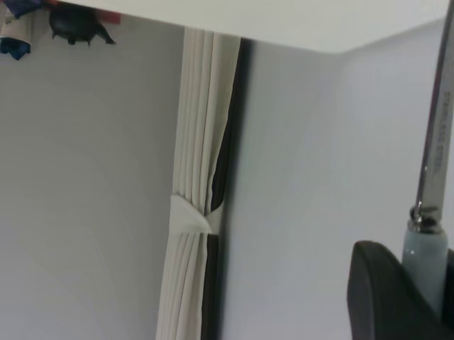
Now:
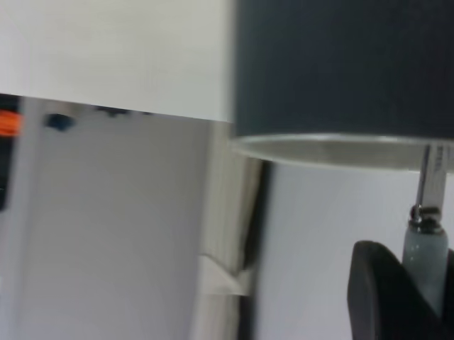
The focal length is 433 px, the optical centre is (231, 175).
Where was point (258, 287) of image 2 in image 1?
[225, 225]
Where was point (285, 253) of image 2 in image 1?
[254, 189]
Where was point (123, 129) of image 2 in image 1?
[85, 62]
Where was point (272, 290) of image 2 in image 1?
[239, 226]
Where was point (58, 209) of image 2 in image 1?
[16, 144]
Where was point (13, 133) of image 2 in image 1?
out of view
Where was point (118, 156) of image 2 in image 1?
[81, 91]
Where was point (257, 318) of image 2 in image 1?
[223, 255]
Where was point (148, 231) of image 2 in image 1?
[113, 171]
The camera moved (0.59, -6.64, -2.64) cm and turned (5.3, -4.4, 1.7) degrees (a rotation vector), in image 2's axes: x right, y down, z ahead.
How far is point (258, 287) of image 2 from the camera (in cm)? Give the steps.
In image 1: (225, 225)
Lens distortion: small
Without the rotation = (225, 225) rotated by (-5.3, 4.4, -1.7) degrees = (261, 266)
Parallax in y = 266 - 287 = -21 px
Pixels from centre = 266 - 175 = 91 px
Depth = (focal length * move down - pixels from centre * move ahead) / parallax = (433 * (-6.64) - 91 * (-2.64)) / (-21) = (-2875.12 - (-240.24)) / (-21) = -2634.88 / (-21) = 125.5 cm
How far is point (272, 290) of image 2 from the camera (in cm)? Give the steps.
In image 1: (239, 226)
Lens distortion: small
Without the rotation = (239, 226) rotated by (-5.3, 4.4, -1.7) degrees = (275, 267)
Parallax in y = 267 - 290 = -23 px
Pixels from centre = 267 - 175 = 92 px
Depth = (focal length * move down - pixels from centre * move ahead) / parallax = (433 * (-6.64) - 92 * (-2.64)) / (-23) = (-2875.12 - (-242.88)) / (-23) = -2632.24 / (-23) = 114.4 cm
